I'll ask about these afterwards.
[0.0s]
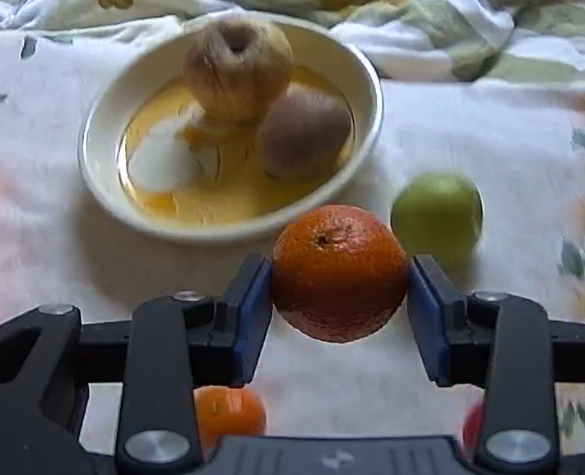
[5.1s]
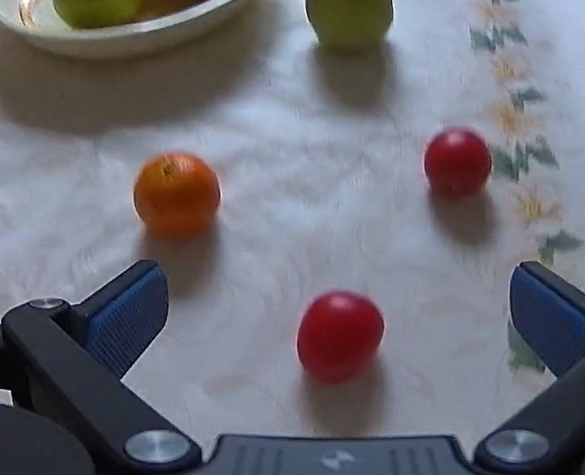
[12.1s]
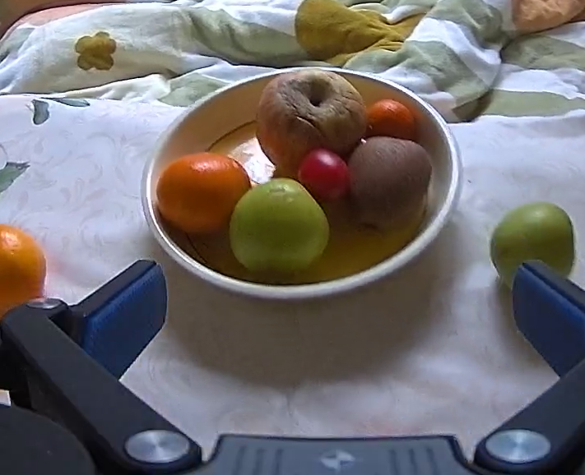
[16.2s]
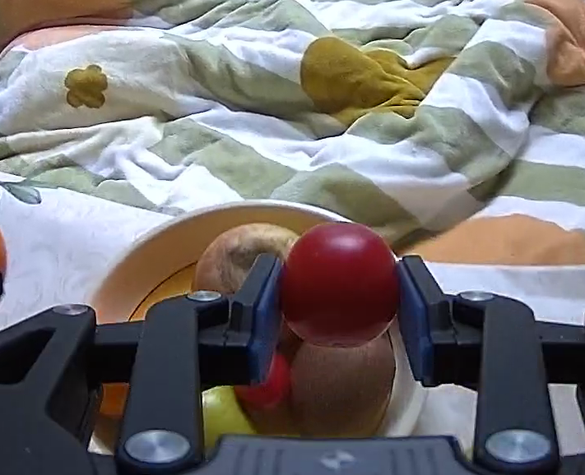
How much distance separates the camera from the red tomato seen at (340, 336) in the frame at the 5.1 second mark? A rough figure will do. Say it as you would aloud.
twenty-one centimetres
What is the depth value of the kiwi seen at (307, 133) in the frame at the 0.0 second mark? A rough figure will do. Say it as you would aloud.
thirty-four centimetres
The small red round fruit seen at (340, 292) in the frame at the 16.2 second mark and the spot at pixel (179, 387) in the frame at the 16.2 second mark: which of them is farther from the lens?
the small red round fruit seen at (340, 292) in the frame at the 16.2 second mark
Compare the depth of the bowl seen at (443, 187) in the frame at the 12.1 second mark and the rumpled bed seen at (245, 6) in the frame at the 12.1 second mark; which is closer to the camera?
the bowl
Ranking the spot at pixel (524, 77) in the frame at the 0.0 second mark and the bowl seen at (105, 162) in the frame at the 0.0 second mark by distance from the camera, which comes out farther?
the spot at pixel (524, 77) in the frame at the 0.0 second mark
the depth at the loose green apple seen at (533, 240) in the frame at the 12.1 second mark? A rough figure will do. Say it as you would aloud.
thirty centimetres
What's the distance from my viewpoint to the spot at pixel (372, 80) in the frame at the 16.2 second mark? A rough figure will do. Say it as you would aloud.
sixty-eight centimetres
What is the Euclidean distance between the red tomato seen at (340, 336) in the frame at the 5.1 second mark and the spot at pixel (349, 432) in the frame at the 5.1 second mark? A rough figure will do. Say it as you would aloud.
four centimetres
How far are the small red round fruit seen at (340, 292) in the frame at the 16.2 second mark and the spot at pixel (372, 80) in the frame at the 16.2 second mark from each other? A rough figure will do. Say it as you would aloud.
sixty centimetres
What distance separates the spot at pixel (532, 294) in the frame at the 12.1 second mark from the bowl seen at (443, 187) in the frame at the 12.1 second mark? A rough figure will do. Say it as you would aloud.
twenty-four centimetres
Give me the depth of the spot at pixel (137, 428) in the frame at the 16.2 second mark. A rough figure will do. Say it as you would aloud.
seven centimetres
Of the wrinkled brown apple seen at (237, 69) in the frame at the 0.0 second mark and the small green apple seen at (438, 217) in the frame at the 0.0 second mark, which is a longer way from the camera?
the wrinkled brown apple
